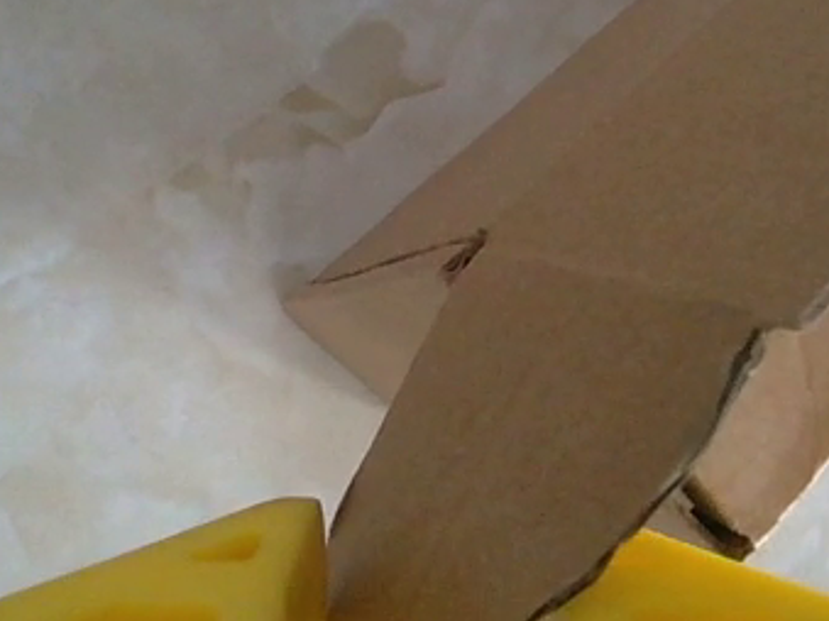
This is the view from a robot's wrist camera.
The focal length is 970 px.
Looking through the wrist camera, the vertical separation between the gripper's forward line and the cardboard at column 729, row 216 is 0.04 metres up.
